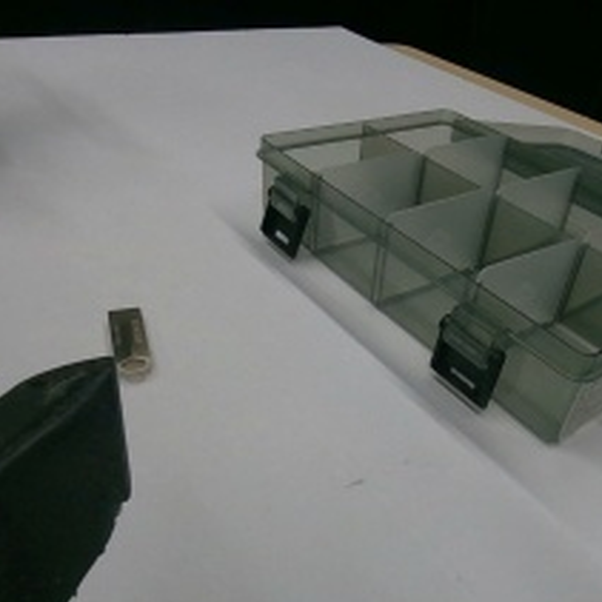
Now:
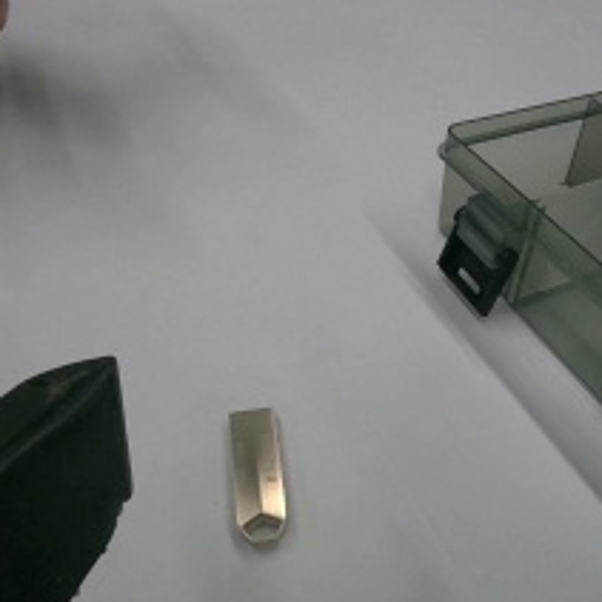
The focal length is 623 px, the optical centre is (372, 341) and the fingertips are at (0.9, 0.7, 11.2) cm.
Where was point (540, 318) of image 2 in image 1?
[335, 259]
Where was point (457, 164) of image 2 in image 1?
[271, 161]
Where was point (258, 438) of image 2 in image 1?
[130, 322]
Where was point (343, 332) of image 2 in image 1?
[191, 270]
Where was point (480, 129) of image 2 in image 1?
[288, 140]
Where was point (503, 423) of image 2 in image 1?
[304, 315]
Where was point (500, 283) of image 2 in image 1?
[300, 232]
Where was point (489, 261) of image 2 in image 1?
[291, 217]
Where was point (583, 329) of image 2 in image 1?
[361, 261]
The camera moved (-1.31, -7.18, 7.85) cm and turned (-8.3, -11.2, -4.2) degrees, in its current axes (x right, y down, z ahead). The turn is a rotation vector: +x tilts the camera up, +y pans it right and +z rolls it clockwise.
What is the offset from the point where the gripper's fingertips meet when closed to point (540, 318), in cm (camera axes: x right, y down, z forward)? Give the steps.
In image 1: (335, 259)
Lens distortion: small
Corrected for the turn = (335, 259) rotated by (8.3, 11.2, 4.2) degrees = (468, 165)
Disparity in y = 165 − 318 = -153 px
Pixels from centre = 165 − 341 = -176 px
Depth = (focal length × move down − pixels from centre × move ahead) / disparity = (623 × (-7.18) − (-176) × 7.85) / (-153) = (-4473.14 − (-1381.6)) / (-153) = -3091.54 / (-153) = 20.2 cm
Right of the camera = (x − centre x) × depth / focal length = (540 − 372) × 20.2 / 623 = 5.4 cm
Down from the camera = (y − centre y) × depth / focal length = (318 − 341) × 20.2 / 623 = -0.7 cm
Offset = (right, down, depth) − fingertips = (5.4, -0.7, 20.2) − (0.9, 0.7, 11.2) = (4.5, -1.4, 9.0) cm
Between the fingers? no
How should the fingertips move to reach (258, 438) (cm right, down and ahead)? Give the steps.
In image 1: (130, 322)
Lens distortion: small
Corrected for the turn = (130, 322) rotated by (8.3, 11.2, 4.2) degrees = (264, 221)
Disparity in y = 221 − 438 = -217 px
Pixels from centre = 221 − 341 = -120 px
Depth = (focal length × move down − pixels from centre × move ahead) / disparity = (623 × (-7.18) − (-120) × 7.85) / (-217) = (-4473.14 − (-942)) / (-217) = -3531.14 / (-217) = 16.3 cm
Right of the camera = (x − centre x) × depth / focal length = (258 − 372) × 16.3 / 623 = -3.0 cm
Down from the camera = (y − centre y) × depth / focal length = (438 − 341) × 16.3 / 623 = 2.5 cm
Offset = (right, down, depth) − fingertips = (-3.0, 2.5, 16.3) − (0.9, 0.7, 11.2) = (-3.9, 1.8, 5.1) cm
Between the fingers? no
